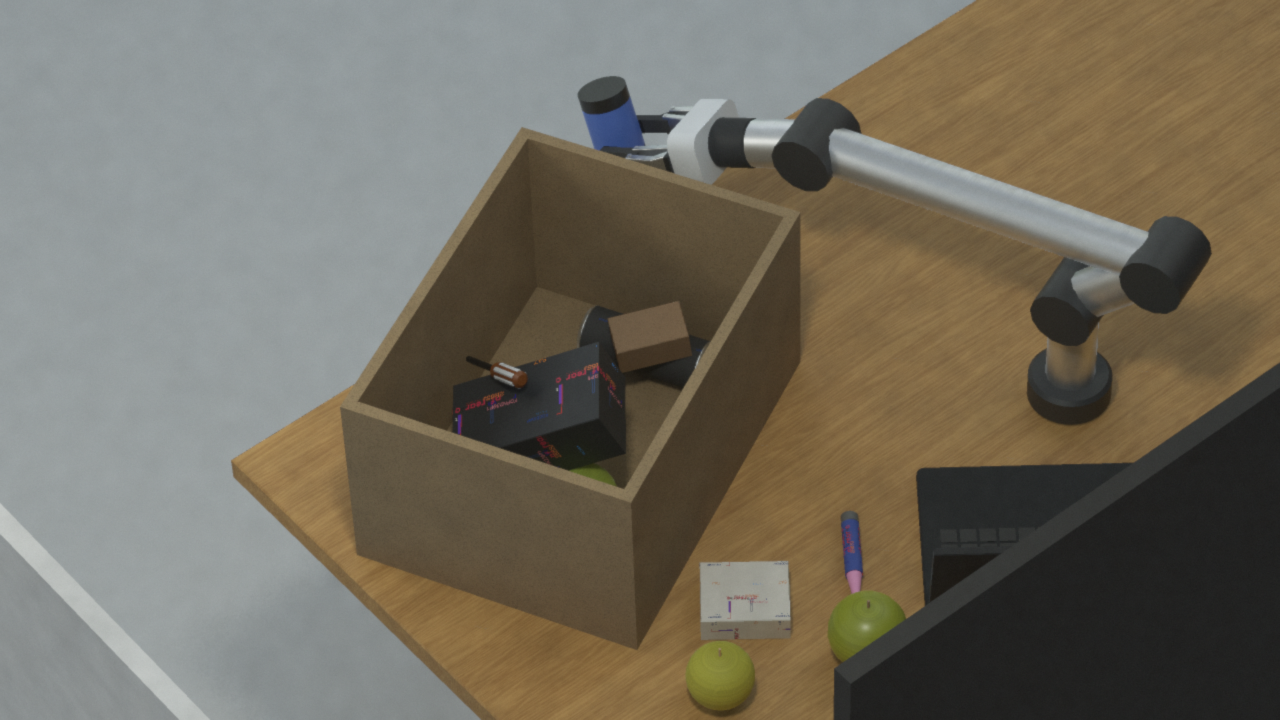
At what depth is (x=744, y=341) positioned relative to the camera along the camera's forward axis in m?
4.343

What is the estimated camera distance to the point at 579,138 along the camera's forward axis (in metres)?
5.698

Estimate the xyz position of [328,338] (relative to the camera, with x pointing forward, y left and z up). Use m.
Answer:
(5.483, 0.378, 0.026)

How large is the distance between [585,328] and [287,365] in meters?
1.003

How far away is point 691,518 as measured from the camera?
4.354 m

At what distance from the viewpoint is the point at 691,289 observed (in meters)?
4.525

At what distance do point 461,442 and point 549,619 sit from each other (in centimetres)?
23.4

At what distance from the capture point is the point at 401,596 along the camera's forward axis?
4366 mm

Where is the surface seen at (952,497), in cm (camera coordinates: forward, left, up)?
(441.6, -30.6, -13.4)

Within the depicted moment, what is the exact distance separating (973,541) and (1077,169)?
0.529 m

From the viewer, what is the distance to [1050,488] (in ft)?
14.502

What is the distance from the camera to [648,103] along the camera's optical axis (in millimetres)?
5736

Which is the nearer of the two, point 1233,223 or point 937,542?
point 937,542

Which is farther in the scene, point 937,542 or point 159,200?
point 159,200

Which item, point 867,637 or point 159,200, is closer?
point 867,637

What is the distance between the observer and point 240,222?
5616 mm

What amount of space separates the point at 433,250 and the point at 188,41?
1.642ft
